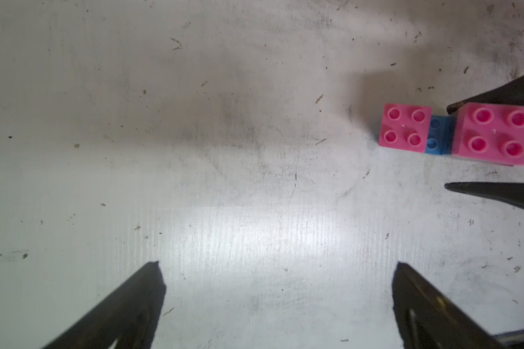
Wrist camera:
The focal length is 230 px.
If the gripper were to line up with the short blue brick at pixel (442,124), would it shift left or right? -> right
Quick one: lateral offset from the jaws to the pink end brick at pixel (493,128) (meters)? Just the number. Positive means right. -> 0.148
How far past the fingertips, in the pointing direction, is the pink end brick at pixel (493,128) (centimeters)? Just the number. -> 8.4
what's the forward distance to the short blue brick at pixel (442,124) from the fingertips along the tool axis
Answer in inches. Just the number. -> 4.5
